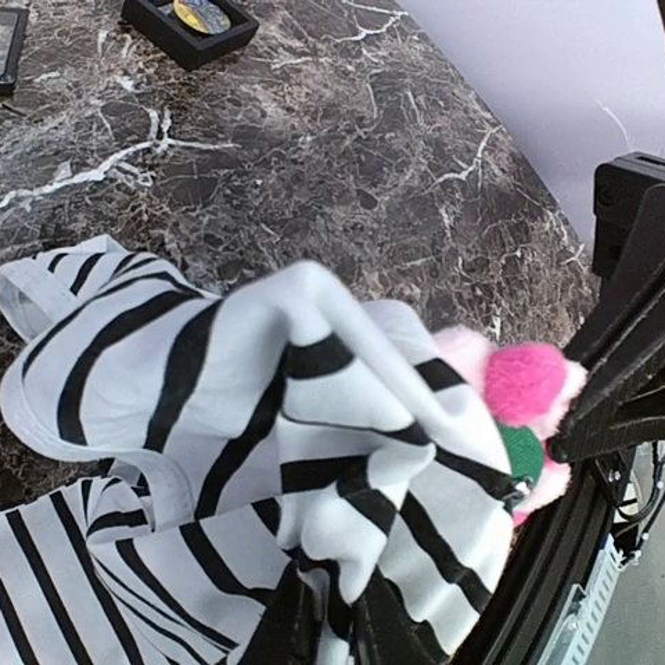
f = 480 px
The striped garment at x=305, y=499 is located 0.027 metres from the end effector's fingertips.
